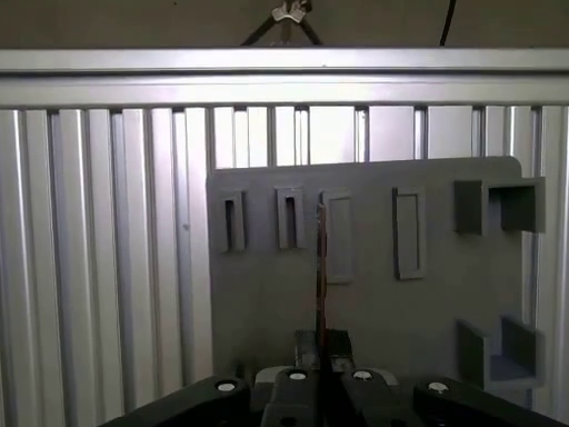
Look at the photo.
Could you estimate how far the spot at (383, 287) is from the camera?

286 mm

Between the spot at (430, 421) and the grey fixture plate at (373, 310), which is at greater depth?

the grey fixture plate at (373, 310)

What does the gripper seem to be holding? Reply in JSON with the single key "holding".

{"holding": "a thin, dark reddish-brown upright strip"}

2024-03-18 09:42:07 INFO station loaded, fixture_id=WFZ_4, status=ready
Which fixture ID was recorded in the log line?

The log line gives the fixture ID as WFZ_4.

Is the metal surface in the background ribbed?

Yes, with vertical ribs.

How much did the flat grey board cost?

The photo doesn't show what the board cost, so I can't tell.

